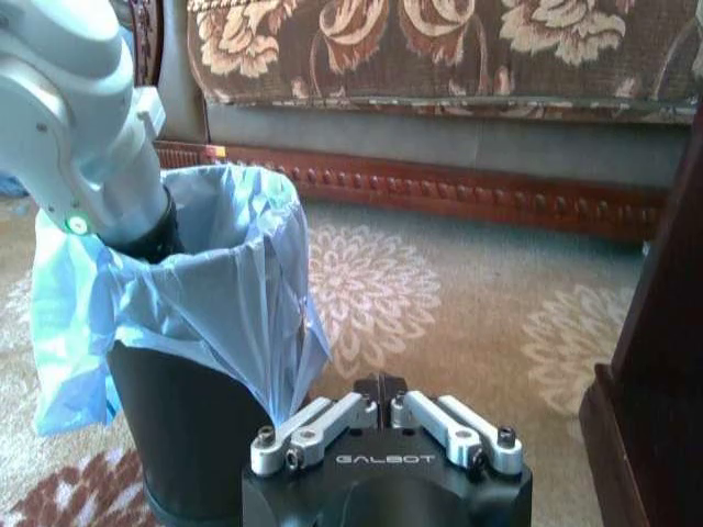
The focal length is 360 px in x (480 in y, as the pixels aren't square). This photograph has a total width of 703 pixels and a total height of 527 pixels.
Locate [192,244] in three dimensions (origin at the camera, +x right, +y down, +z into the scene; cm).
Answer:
(-21.0, -2.4, 46.1)

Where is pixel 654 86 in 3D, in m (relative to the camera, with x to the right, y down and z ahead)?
(0.474, -0.217, 0.561)

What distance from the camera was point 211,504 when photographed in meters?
0.395

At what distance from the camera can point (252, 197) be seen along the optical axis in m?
0.460

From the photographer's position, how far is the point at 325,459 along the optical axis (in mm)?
125

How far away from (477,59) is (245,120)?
1.808ft

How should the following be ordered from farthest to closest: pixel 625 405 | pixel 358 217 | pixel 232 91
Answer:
pixel 358 217 → pixel 232 91 → pixel 625 405

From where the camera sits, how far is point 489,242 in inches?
35.04

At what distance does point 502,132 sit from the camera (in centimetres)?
73.1

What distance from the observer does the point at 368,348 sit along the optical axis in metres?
0.632

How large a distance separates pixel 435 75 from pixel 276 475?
64.0 centimetres

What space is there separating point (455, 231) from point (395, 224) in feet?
0.516

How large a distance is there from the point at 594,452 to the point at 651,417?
2.86 inches

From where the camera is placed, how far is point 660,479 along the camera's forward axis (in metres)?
0.368

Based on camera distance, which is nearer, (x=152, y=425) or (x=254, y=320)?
(x=254, y=320)

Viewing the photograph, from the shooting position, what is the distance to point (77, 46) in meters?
0.232

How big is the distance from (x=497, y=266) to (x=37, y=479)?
845mm

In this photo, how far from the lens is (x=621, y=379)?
453 millimetres

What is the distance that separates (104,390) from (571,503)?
0.551 m

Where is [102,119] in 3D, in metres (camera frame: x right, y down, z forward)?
(-0.181, -0.081, 0.254)

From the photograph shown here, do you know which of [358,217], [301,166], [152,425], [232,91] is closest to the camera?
[152,425]

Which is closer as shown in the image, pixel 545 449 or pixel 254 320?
pixel 254 320

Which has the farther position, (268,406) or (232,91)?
(232,91)
